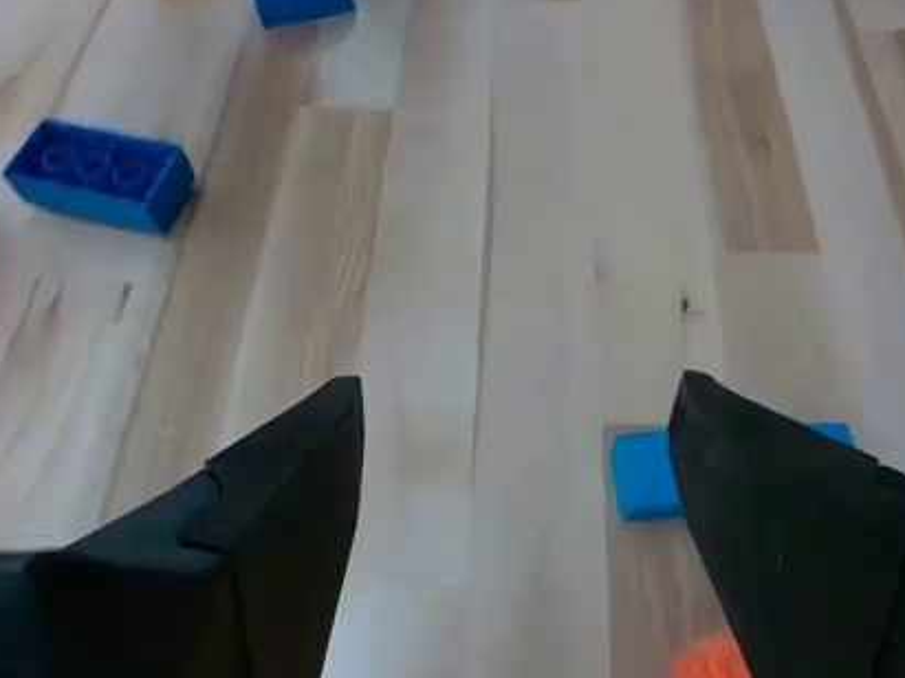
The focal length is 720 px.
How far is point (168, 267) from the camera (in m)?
0.28
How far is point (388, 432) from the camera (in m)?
0.24
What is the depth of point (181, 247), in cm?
28.6
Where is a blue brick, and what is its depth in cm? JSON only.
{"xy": [644, 472], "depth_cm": 22.2}
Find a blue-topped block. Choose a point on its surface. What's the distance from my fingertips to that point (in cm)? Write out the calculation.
Where the fingertips would meet: at (513, 413), depth ≈ 11.0 cm
Blue-topped block: at (100, 175), depth ≈ 27.9 cm
Ahead = object depth - fingertip depth = 27.9 - 11.0 = 16.9 cm
Right of the fingertips ≈ -14.6 cm
Down from the fingertips ≈ -6.4 cm
Total distance = √(ahead² + right² + down²) = √(16.9² + (-14.6)² + (-6.4)²) = 23.2 cm
